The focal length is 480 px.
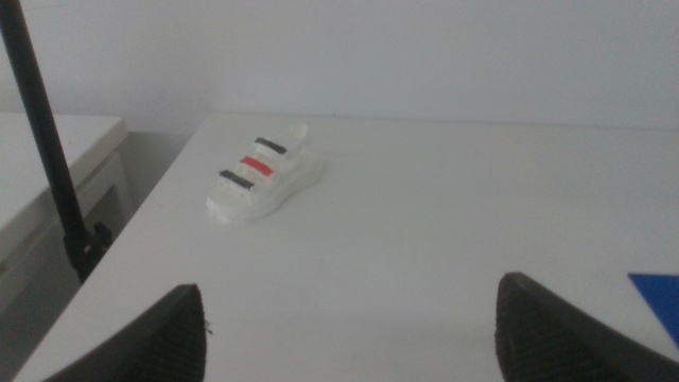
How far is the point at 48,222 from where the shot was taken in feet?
1.55

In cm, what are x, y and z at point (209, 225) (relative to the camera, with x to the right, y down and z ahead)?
(-12.2, 2.9, 43.2)

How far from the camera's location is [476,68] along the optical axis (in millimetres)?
613

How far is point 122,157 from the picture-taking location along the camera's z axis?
0.71 metres

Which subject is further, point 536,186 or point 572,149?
point 572,149

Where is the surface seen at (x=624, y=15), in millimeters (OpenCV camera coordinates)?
(332, -212, 572)

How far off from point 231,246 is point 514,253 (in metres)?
0.24

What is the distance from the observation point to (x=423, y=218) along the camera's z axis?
0.45 meters

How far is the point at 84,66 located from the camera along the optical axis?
2.096ft

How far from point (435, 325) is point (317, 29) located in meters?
0.41

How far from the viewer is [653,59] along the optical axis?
596 millimetres

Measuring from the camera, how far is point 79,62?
2.089 ft

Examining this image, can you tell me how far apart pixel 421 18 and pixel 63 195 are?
1.437ft

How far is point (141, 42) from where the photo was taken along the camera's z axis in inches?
24.39

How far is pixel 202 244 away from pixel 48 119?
171 millimetres

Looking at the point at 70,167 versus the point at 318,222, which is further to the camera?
the point at 70,167
